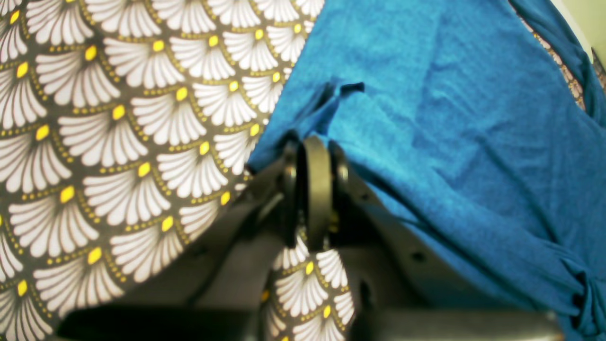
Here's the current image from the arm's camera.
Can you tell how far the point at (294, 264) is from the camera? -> Approximately 14.2 cm.
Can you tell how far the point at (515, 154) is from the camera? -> Approximately 24.3 cm.
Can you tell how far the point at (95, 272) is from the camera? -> Approximately 10.6 cm.
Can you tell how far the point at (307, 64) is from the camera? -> Approximately 16.4 cm.
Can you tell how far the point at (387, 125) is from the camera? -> Approximately 17.5 cm.
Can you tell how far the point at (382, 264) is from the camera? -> Approximately 6.8 cm.
